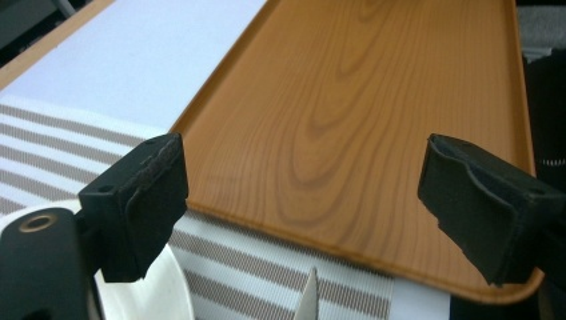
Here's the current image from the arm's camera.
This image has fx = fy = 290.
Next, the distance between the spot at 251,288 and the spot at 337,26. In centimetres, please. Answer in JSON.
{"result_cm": 29.0}
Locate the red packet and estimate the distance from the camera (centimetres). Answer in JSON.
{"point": null, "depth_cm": null}
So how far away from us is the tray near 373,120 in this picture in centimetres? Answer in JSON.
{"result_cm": 24.2}
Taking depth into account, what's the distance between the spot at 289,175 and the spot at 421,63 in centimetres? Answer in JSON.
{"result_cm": 17.4}
